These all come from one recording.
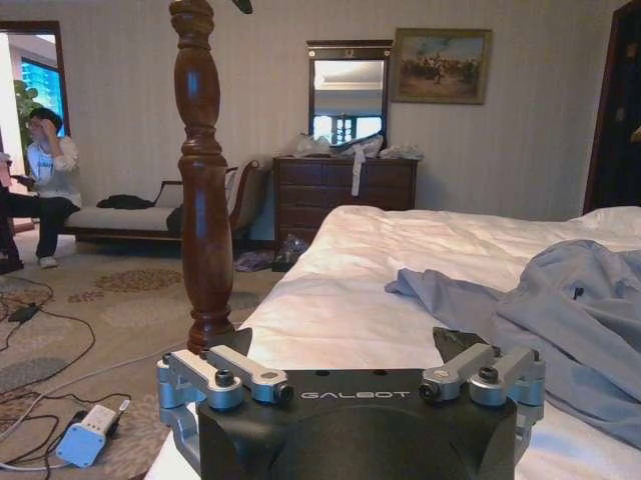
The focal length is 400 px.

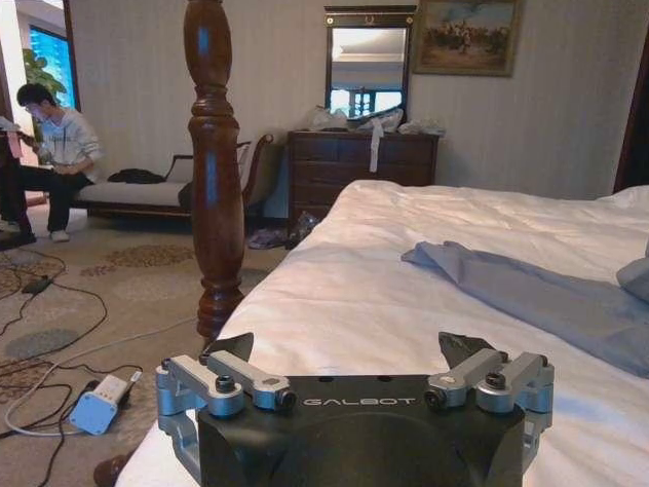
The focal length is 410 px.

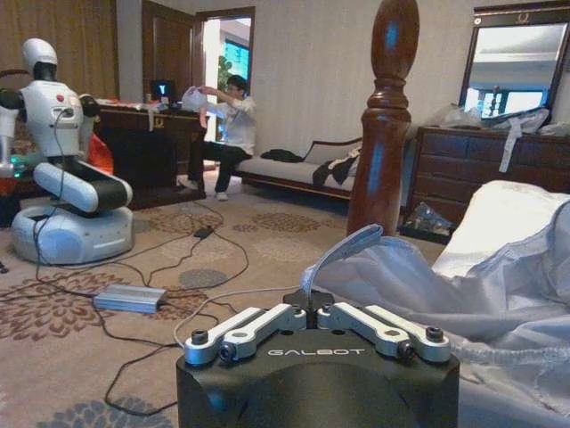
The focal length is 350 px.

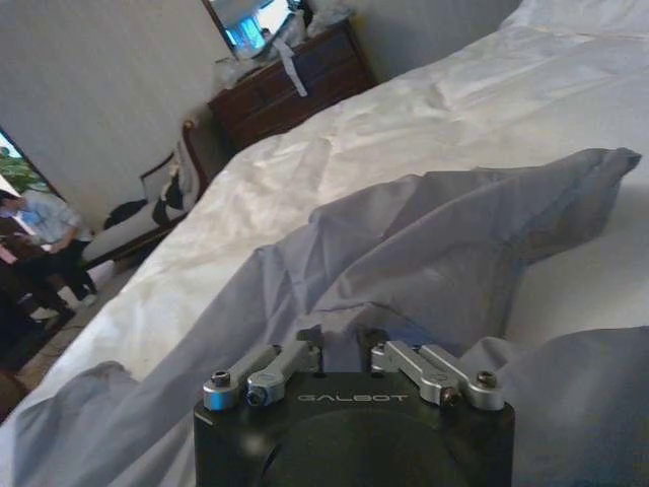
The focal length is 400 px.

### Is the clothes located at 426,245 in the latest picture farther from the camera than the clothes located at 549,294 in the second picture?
no

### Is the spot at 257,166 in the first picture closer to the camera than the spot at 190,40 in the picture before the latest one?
yes

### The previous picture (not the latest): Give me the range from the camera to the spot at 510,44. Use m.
2.90 metres

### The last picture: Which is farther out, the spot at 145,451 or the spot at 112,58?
the spot at 112,58

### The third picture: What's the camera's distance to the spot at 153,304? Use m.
1.43 metres

